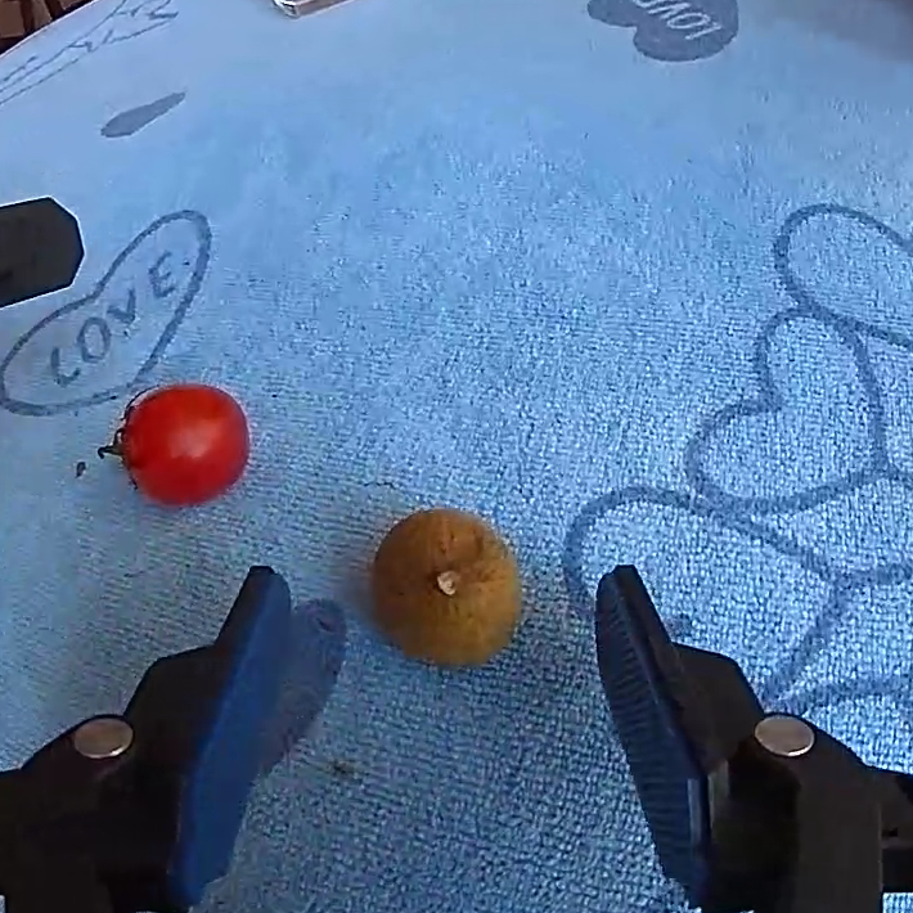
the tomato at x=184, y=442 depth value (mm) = 154
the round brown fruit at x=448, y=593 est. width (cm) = 2.4
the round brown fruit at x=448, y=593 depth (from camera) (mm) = 121
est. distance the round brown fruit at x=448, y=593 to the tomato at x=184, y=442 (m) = 0.066
